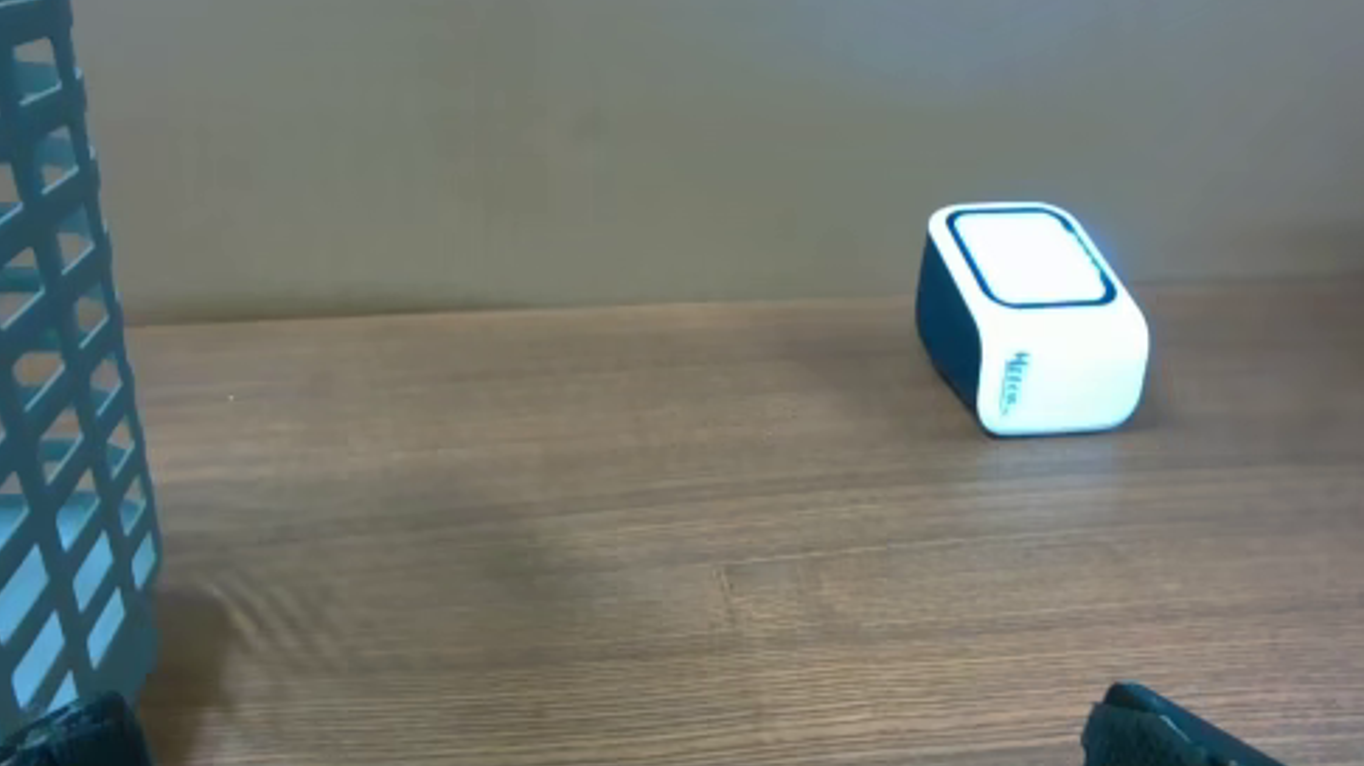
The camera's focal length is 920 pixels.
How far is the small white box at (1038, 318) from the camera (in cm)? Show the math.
Real span: about 12.0 cm
Opposite edges: (916, 318), (1143, 318)
Span in pixels = 1143 - 916 = 227 px
Distance = focal length * real span / span in pixels = 920 * 12.0 / 227 = 48.6 cm
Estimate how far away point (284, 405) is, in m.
0.513
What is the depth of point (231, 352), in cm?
57.5
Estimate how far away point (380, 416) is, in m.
0.502
